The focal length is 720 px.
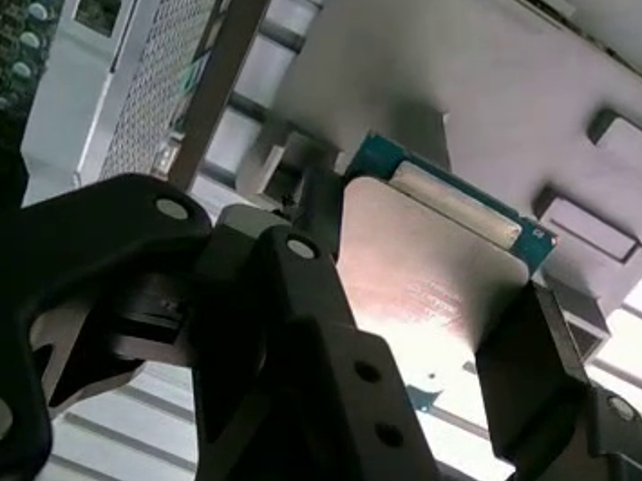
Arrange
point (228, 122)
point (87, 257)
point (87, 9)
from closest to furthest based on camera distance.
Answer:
point (87, 257), point (87, 9), point (228, 122)

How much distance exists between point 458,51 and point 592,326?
0.497 feet

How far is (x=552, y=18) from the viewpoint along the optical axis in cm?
31.9

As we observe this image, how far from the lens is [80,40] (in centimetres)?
19.4

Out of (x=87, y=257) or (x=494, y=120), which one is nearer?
(x=87, y=257)

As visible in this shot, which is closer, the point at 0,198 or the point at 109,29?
the point at 109,29

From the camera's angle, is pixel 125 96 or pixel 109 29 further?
pixel 125 96

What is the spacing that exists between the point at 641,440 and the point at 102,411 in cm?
40.5

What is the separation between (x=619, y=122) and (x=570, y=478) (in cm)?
27.2

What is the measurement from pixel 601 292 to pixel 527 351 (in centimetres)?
27.3

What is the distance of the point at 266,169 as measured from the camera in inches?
13.21

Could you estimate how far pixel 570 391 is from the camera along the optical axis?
4.87 inches

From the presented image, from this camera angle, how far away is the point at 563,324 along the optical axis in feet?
0.473

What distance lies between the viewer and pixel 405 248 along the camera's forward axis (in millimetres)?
148

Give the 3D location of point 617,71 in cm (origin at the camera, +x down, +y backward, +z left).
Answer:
(-8.1, -34.0, -14.2)

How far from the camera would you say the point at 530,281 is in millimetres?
151

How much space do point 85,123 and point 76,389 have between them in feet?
0.380

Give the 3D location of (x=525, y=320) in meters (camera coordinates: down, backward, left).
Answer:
(0.017, -0.146, -0.043)

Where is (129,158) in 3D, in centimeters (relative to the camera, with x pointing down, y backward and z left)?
(-3.0, -27.7, 7.1)

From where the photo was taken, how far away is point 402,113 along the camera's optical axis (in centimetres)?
35.9

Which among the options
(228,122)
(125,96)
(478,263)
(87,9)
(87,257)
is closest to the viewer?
(87,257)

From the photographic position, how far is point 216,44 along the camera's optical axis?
0.342 meters

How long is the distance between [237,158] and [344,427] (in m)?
0.316
